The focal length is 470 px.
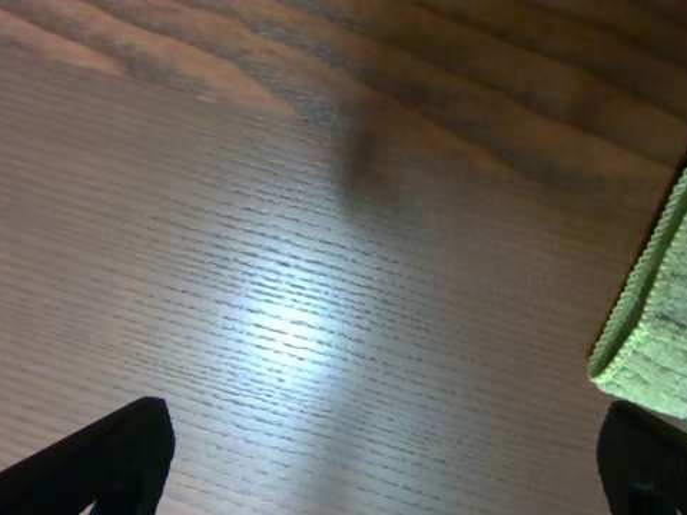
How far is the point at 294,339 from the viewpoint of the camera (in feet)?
0.592

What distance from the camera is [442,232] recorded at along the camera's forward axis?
16.0 centimetres

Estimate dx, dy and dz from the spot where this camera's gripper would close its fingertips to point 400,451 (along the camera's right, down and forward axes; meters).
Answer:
(0.017, 0.046, 0.093)

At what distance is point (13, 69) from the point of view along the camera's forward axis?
166mm

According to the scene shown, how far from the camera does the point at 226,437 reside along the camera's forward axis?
7.81 inches

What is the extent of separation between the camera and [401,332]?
6.81 inches

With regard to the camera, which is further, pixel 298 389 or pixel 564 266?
pixel 298 389

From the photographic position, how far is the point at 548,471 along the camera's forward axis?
0.594ft

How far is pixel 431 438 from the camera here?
0.185m

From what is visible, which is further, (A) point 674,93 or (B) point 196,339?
(B) point 196,339

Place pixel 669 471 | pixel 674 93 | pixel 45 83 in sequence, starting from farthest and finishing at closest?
pixel 45 83 → pixel 674 93 → pixel 669 471

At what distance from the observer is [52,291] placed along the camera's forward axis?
19.0 centimetres

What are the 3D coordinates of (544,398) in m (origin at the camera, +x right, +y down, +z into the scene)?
(0.077, 0.054, 0.172)

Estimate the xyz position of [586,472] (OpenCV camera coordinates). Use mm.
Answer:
(98, 87, 179)

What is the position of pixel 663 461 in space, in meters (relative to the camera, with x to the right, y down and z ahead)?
(0.051, 0.033, 0.070)

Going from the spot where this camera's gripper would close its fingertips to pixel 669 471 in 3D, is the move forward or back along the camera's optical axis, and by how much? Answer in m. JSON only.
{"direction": "back", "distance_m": 0.026}

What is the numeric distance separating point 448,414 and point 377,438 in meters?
0.031

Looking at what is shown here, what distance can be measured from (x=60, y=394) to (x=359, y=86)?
176mm

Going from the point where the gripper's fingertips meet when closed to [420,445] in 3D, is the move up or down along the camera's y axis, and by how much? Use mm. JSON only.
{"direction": "down", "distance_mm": 43}

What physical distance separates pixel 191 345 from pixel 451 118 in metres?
0.130

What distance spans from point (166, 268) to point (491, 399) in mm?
134

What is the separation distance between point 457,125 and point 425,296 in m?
0.061

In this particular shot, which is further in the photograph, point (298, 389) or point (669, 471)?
point (298, 389)

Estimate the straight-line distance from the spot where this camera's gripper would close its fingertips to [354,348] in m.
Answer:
0.083

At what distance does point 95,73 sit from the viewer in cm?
16.2

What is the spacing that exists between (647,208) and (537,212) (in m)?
0.036

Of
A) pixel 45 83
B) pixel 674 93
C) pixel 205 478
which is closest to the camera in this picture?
pixel 674 93
